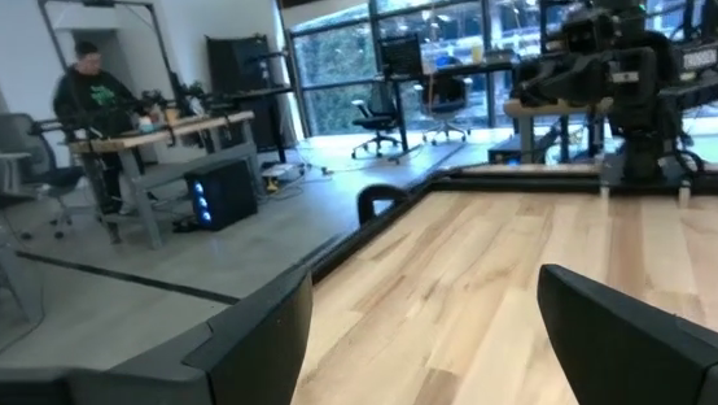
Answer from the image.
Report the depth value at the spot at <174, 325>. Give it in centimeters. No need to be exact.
214 cm

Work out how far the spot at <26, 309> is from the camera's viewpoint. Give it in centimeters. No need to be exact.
248 cm

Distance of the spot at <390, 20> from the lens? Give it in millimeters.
4802 mm

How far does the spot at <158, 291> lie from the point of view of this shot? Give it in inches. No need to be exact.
100 in

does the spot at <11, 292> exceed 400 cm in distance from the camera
No

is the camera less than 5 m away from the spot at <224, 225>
Yes

